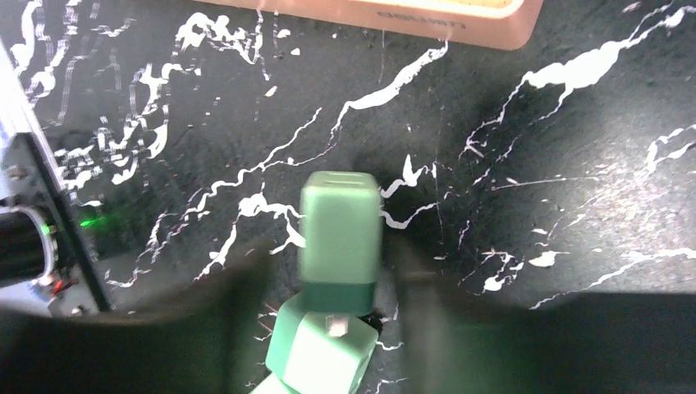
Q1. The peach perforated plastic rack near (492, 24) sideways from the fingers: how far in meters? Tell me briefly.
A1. Roughly 0.050 m right.

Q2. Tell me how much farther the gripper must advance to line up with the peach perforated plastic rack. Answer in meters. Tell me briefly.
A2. About 0.022 m along the axis.

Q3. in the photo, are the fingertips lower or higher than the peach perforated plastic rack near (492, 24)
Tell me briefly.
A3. In the photo, the fingertips appear lower than the peach perforated plastic rack near (492, 24).

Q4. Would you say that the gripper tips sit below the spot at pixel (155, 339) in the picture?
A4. No.

